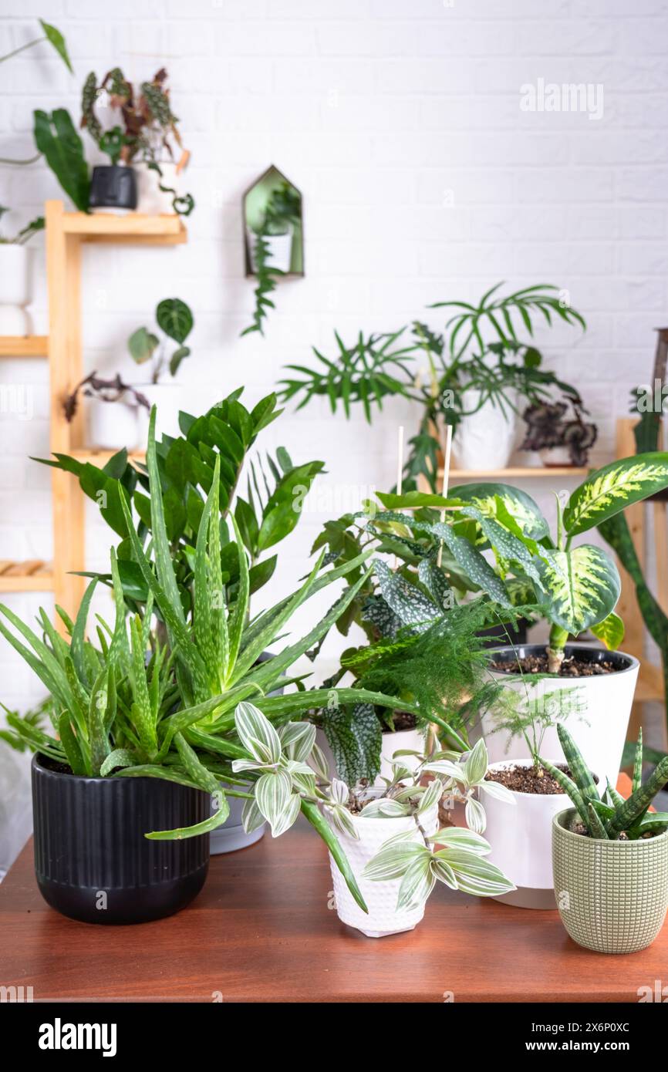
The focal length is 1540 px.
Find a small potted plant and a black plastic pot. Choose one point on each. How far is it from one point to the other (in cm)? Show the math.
Small potted plant: pixel (527, 787), depth ~ 172.8 cm
Black plastic pot: pixel (116, 846), depth ~ 163.8 cm
Difference in the image plane ~ 45.2 cm
Depth difference = 172.8 - 163.8 = 9.0 cm
Distance = sqrt(difference in the image plane**2 + depth difference**2) = sqrt(45.2**2 + 9.0**2) = 46.1 cm
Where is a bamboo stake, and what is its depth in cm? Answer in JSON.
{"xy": [445, 480], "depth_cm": 189.2}
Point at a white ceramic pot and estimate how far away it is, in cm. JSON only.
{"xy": [581, 722], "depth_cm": 176.1}
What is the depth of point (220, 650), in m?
1.631
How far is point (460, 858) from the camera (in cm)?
156.9
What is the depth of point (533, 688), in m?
1.750
